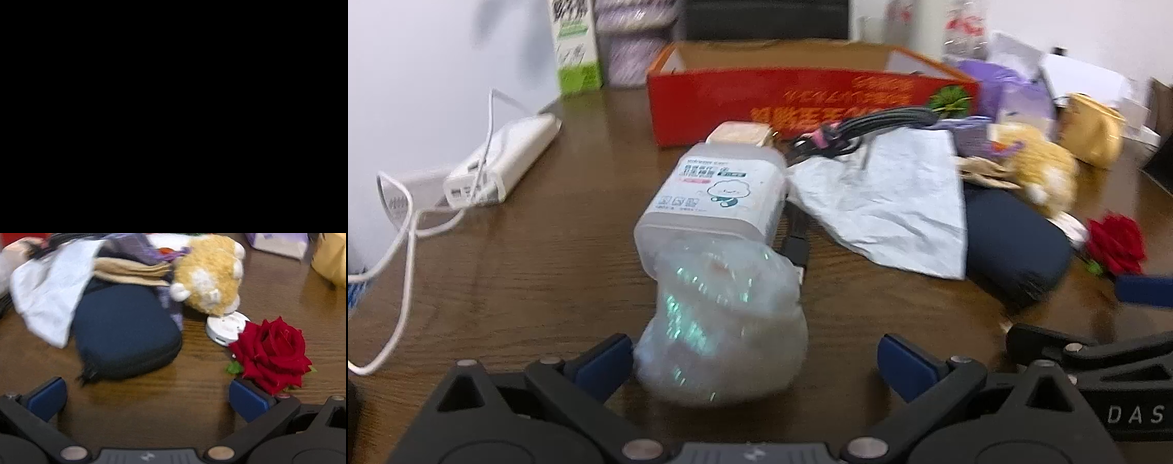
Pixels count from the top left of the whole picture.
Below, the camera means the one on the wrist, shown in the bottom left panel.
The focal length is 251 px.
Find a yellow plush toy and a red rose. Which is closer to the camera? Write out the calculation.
Yellow plush toy: at (210, 276), depth ≈ 18.5 cm
Red rose: at (273, 352), depth ≈ 14.4 cm
Compare the depths: 14.4 < 18.5
Closer: red rose
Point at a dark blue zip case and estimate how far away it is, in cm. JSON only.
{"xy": [126, 330], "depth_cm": 16.0}
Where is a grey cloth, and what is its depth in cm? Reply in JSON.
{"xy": [54, 286], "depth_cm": 19.3}
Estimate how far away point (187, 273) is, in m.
0.19
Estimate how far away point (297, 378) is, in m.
0.15
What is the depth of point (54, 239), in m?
0.22
